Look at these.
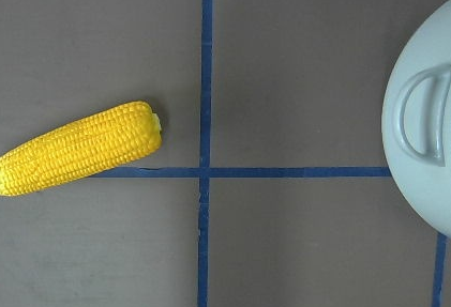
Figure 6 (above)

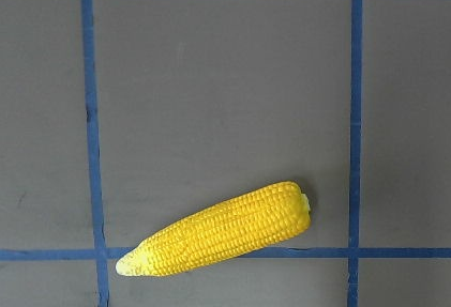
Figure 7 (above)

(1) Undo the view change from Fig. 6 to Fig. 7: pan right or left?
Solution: Right
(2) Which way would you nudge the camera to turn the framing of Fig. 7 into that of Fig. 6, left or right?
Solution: Right
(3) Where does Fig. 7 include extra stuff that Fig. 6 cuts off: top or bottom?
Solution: Top
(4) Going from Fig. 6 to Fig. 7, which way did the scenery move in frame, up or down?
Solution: Down
